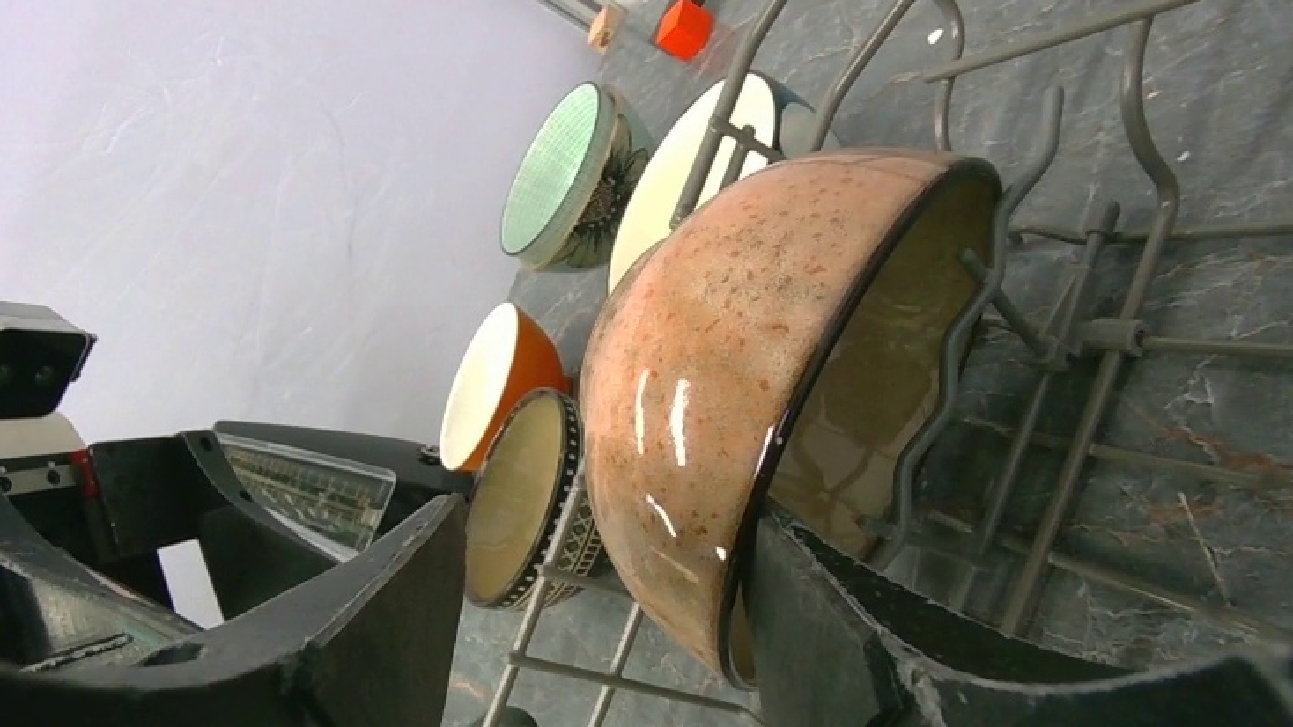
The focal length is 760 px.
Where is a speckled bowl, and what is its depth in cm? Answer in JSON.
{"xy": [760, 368], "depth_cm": 12.6}
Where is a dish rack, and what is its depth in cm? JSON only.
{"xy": [1071, 337], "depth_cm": 20.8}
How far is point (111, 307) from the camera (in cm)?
66.2
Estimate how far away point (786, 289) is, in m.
0.129
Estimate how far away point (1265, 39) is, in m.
0.190
